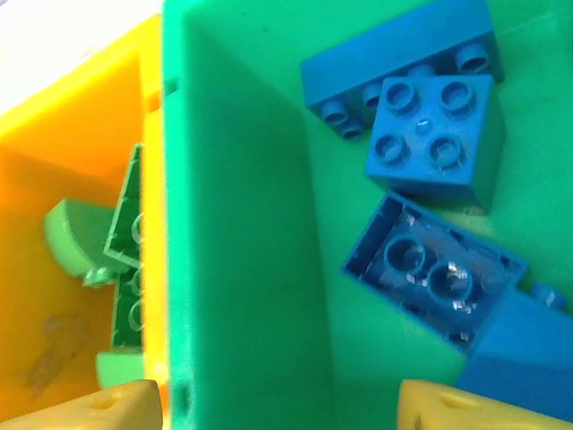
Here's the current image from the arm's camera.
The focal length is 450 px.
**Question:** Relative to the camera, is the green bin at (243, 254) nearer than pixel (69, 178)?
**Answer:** yes

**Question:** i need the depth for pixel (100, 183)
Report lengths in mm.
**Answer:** 242 mm

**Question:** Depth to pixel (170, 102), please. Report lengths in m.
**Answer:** 0.133 m

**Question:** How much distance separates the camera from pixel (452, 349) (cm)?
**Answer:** 14.8 cm

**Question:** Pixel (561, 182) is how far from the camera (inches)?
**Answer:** 5.6 in

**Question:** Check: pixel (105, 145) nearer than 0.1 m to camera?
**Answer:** no

